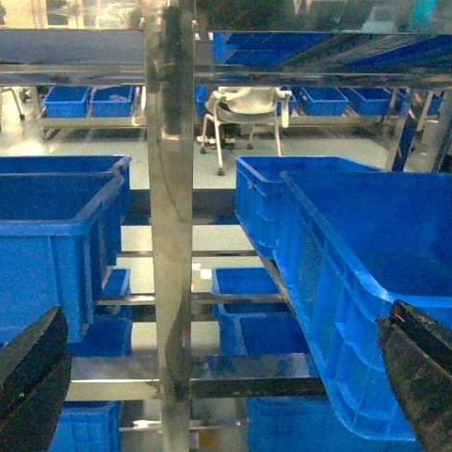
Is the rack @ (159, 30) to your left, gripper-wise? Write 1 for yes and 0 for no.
1
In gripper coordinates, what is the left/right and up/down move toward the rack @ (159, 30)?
left 3.2 centimeters / up 5.8 centimeters
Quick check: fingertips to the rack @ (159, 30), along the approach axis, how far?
23.0 centimeters
